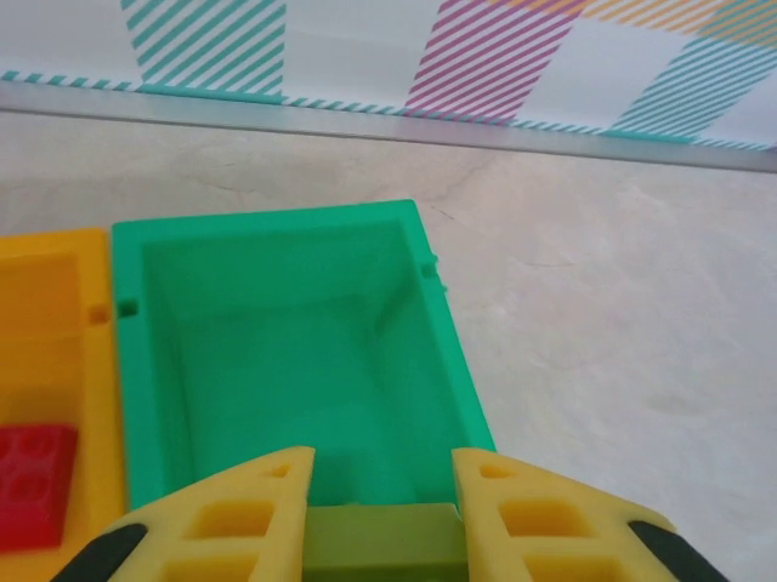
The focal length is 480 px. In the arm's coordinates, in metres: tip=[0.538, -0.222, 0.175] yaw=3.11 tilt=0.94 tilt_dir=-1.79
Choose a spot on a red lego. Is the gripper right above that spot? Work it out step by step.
Red lego: pixel (30, 479)
Spot straight below the gripper: (306, 504)
Offset right in the image ≈ -0.108 m
Offset up in the image ≈ 0.007 m
Image right, in the arm's axes = (cos(yaw), sin(yaw)) = (cos(3.11), sin(3.11)) = (-1.000, 0.032)
Image up, in the arm's axes = (-sin(yaw), cos(yaw)) = (-0.032, -1.000)
Move = offset right · image right + offset up · image up = -0.108 · (-1.000, 0.032) + 0.007 · (-0.032, -1.000) = (0.108, -0.010) m
New position = tip + move = (0.538, -0.222) + (0.108, -0.010) = (0.646, -0.232) m
Length of the move = √(0.108² + (-0.010)²) = 0.108 m
Lined up (within 0.02 m)? 0.108 ≥ 0.02, so no
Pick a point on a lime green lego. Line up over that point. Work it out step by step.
Lime green lego: pixel (383, 542)
Spot straight below the gripper: (306, 504)
Offset right in the image ≈ -0.005 m (measured in the arm's xy plane; from this camera angle, the point appears right of the landing spot)
Offset up in the image ≈ -0.012 m
Image right, in the arm's axes = (cos(yaw), sin(yaw)) = (cos(3.11), sin(3.11)) = (-1.000, 0.032)
Image up, in the arm's axes = (-sin(yaw), cos(yaw)) = (-0.032, -1.000)
Move = offset right · image right + offset up · image up = -0.005 · (-1.000, 0.032) + (-0.012) · (-0.032, -1.000) = (0.005, 0.012) m
New position = tip + move = (0.538, -0.222) + (0.005, 0.012) = (0.543, -0.210) m
Length of the move = √(0.005² + 0.012²) = 0.013 m
Lined up to begin with (within 0.02 m)? 0.013 < 0.02, so yes
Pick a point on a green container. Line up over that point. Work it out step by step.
Green container: pixel (146, 364)
Spot straight below the gripper: (306, 504)
Offset right in the image ≈ -0.063 m
Offset up in the image ≈ 0.039 m
Image right, in the arm's axes = (cos(yaw), sin(yaw)) = (cos(3.11), sin(3.11)) = (-1.000, 0.032)
Image up, in the arm's axes = (-sin(yaw), cos(yaw)) = (-0.032, -1.000)
Move = offset right · image right + offset up · image up = -0.063 · (-1.000, 0.032) + 0.039 · (-0.032, -1.000) = (0.062, -0.041) m
New position = tip + move = (0.538, -0.222) + (0.062, -0.041) = (0.600, -0.263) m
Length of the move = √(0.062² + (-0.041)²) = 0.074 m
Lined up to begin with (within 0.02 m)? 0.074 ≥ 0.02, so no
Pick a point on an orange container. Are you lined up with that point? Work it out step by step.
Orange container: pixel (49, 327)
Spot straight below the gripper: (306, 504)
Offset right in the image ≈ -0.119 m
Offset up in the image ≈ 0.068 m
Image right, in the arm's axes = (cos(yaw), sin(yaw)) = (cos(3.11), sin(3.11)) = (-1.000, 0.032)
Image up, in the arm's axes = (-sin(yaw), cos(yaw)) = (-0.032, -1.000)
Move = offset right · image right + offset up · image up = -0.119 · (-1.000, 0.032) + 0.068 · (-0.032, -1.000) = (0.117, -0.072) m
New position = tip + move = (0.538, -0.222) + (0.117, -0.072) = (0.655, -0.294) m
Length of the move = √(0.117² + (-0.072)²) = 0.137 m
Lined up (within 0.02 m)? 0.137 ≥ 0.02, so no
